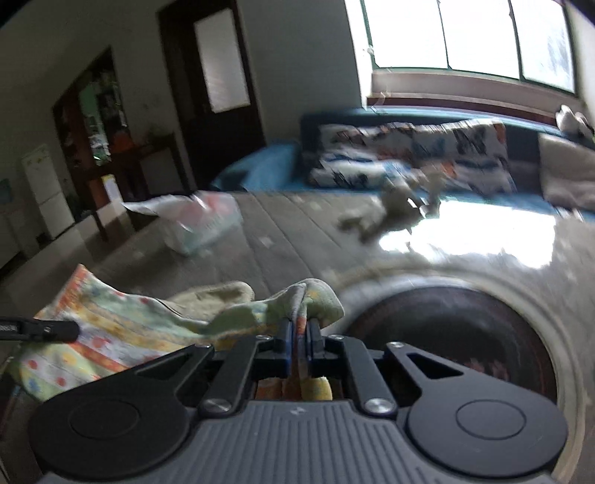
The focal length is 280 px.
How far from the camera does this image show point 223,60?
6.541 ft

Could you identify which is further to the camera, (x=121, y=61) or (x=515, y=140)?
(x=121, y=61)

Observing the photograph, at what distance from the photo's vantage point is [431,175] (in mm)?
439

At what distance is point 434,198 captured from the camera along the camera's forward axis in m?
0.453

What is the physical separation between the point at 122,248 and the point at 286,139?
167.9 cm

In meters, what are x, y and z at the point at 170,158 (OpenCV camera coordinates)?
(-1.254, -0.994, 2.421)

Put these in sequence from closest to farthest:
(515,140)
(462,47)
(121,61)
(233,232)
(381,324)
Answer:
(381,324) → (233,232) → (515,140) → (462,47) → (121,61)

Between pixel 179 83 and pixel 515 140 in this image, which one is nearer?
pixel 515 140

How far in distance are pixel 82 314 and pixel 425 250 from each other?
1.306ft

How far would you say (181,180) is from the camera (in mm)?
2543

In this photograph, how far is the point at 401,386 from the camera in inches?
2.76

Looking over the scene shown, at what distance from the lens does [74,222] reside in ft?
10.718

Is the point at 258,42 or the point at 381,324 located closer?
the point at 381,324

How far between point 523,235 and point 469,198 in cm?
99.8

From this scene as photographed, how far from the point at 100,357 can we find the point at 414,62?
8.791 ft

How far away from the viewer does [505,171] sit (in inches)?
46.44

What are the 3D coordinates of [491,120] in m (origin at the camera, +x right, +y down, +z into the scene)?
(1.152, -0.816, 1.179)

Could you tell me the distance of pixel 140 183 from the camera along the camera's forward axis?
2.762m

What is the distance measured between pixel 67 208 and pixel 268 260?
4.531 meters

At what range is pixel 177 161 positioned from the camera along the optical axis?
2409 millimetres

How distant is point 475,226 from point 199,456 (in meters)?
0.447

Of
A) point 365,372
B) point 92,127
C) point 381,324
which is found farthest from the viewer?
point 92,127

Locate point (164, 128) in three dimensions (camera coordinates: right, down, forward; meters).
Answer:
(-1.290, -1.267, 2.256)
